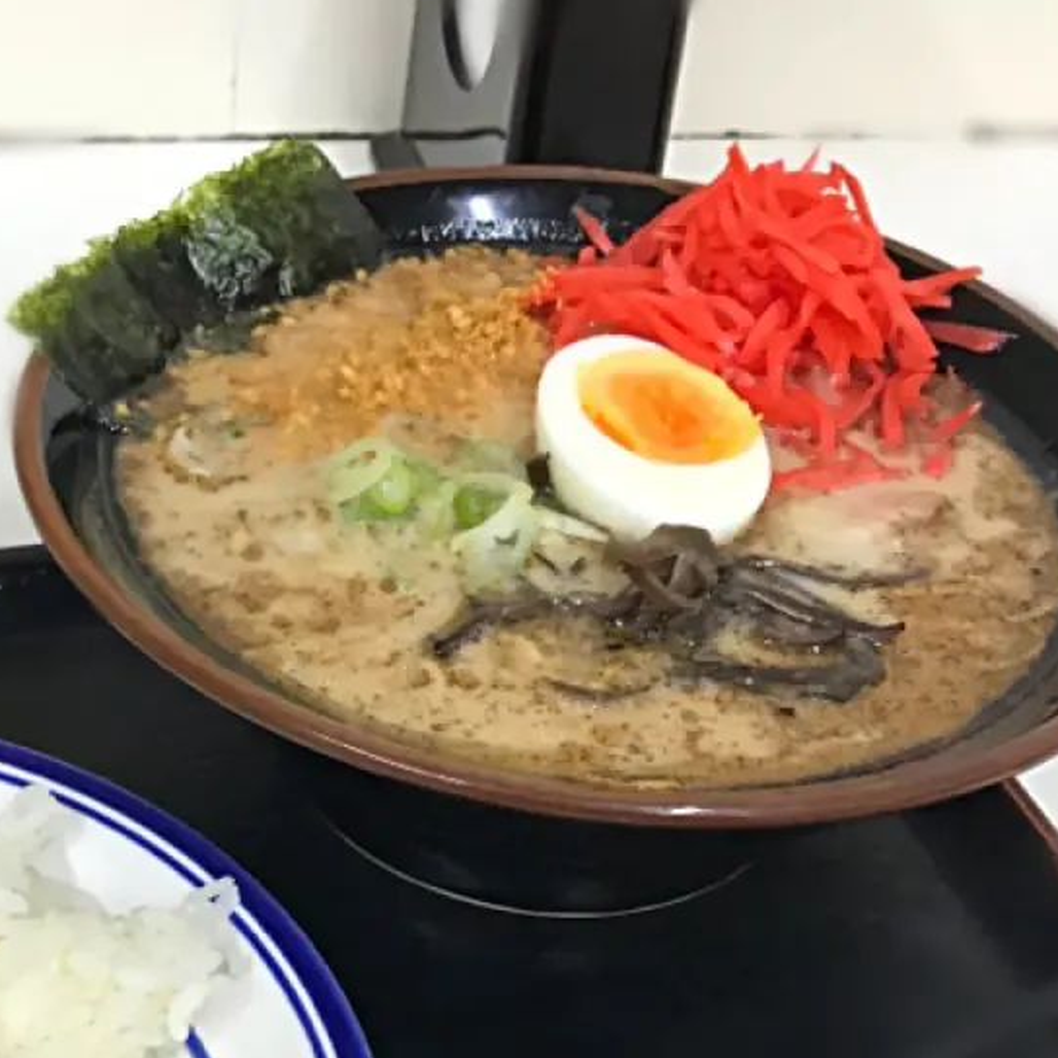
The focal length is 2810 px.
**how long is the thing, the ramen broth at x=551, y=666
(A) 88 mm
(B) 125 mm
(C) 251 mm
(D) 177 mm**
D

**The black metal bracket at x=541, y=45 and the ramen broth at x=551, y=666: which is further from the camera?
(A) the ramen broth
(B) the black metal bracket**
B

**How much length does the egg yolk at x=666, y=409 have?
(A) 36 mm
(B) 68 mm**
A

